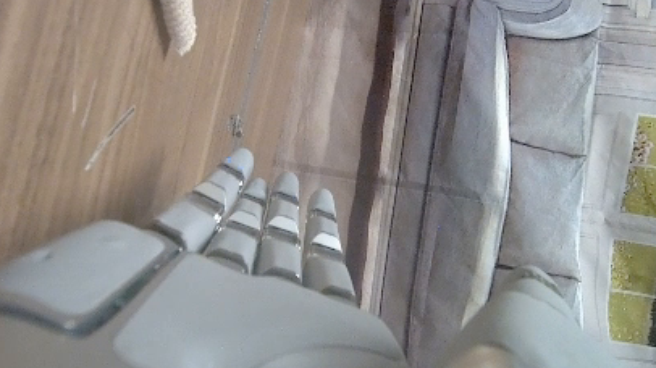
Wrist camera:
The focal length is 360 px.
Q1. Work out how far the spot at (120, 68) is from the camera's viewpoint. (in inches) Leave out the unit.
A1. 5.9

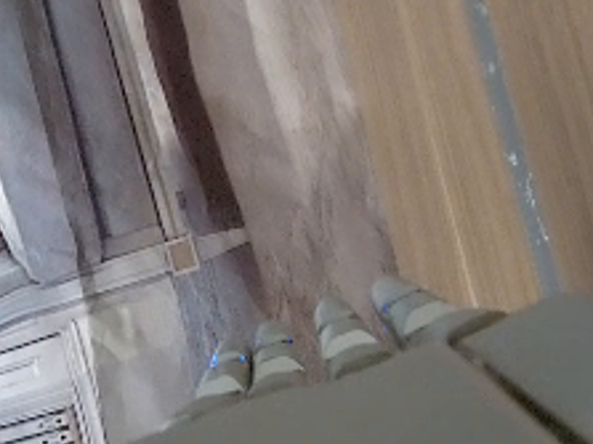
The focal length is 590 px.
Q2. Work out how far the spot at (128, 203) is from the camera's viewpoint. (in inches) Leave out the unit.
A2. 19.4

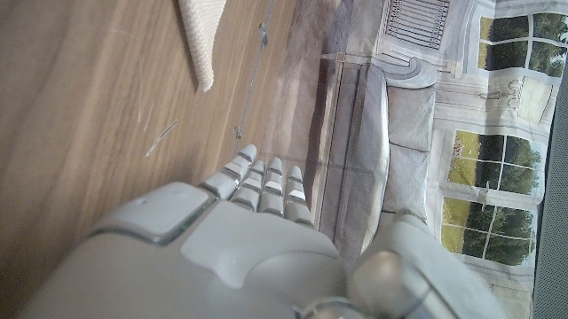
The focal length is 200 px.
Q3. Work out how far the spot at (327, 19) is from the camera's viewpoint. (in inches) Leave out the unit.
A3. 24.4

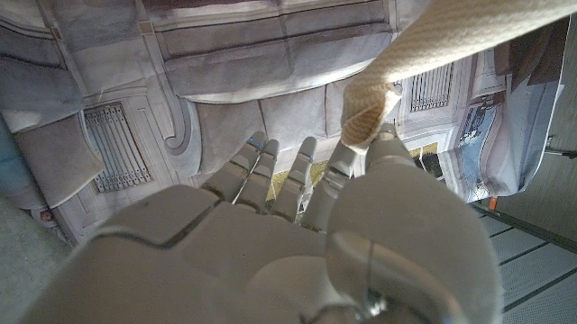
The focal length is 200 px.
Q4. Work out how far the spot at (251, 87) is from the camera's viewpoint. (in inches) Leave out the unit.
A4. 19.9

